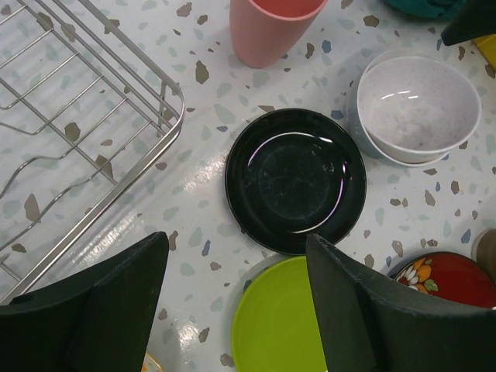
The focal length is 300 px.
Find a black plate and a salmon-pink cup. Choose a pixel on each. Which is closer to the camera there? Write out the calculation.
Black plate: pixel (297, 181), depth ≈ 32.3 cm
Salmon-pink cup: pixel (267, 27), depth ≈ 24.2 cm
Compare the depths: 24.2 < 32.3
Answer: salmon-pink cup
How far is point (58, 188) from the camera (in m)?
0.282
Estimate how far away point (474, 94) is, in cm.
27.8
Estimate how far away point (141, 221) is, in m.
0.294
